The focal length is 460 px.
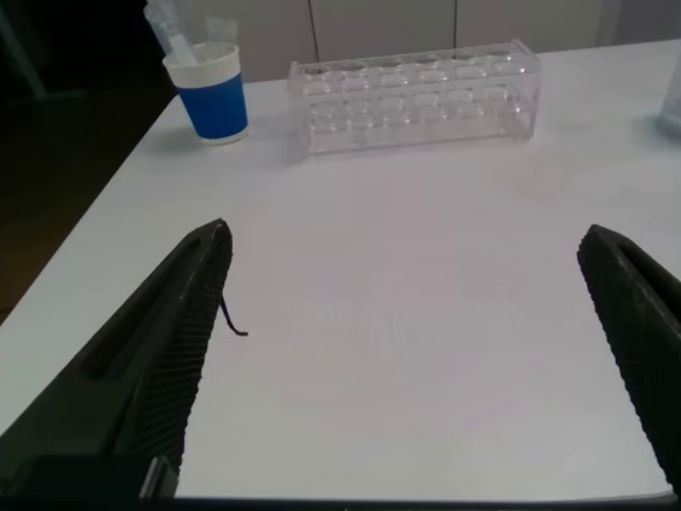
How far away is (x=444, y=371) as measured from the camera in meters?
0.260

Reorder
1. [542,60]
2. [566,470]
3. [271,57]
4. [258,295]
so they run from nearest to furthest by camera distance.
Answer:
[566,470]
[258,295]
[542,60]
[271,57]

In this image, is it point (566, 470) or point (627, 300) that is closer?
point (627, 300)

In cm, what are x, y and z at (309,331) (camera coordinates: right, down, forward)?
(-1.9, 4.8, 29.5)

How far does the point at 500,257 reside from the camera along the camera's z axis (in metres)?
0.325

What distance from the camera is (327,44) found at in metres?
1.295

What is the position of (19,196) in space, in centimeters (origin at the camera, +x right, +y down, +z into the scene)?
(-145.2, -26.7, 212.8)

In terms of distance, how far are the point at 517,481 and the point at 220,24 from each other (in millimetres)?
475

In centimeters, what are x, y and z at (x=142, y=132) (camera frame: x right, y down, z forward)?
(-105.9, -65.9, 250.3)

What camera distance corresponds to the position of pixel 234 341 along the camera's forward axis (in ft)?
0.974

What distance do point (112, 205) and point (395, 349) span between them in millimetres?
320

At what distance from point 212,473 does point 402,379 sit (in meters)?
0.110

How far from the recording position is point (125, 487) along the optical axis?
59 millimetres

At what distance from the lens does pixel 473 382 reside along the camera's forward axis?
0.252m

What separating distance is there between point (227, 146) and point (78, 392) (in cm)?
47.1

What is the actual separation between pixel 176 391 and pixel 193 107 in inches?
18.09

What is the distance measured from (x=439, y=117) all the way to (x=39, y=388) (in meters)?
0.390

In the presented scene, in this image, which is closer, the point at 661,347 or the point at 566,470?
the point at 661,347

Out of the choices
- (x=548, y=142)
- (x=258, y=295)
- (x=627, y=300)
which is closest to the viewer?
(x=627, y=300)

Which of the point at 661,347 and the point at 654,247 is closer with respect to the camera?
the point at 661,347

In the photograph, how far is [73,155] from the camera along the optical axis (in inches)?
93.99

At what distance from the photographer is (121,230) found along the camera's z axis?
41.2 cm

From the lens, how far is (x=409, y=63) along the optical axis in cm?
46.8
